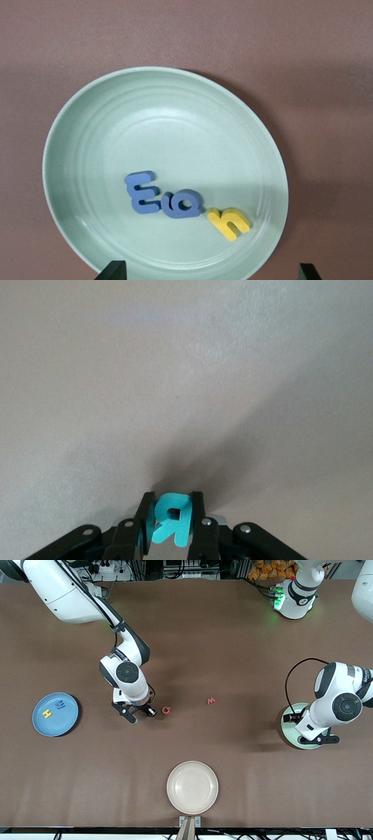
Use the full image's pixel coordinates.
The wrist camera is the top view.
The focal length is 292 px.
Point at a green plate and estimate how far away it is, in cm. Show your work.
Location: (93, 119)
Opposite edges: (55, 119), (276, 245)
Span in pixels = √((276 - 55)² + (245 - 119)²) = 254 px
True span ≈ 19.7 cm
Distance from the camera = focal length × true span / span in pixels = 292 × 19.7 / 254 = 22.6 cm
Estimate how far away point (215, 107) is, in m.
0.221
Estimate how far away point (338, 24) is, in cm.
20.4
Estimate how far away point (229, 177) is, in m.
0.244
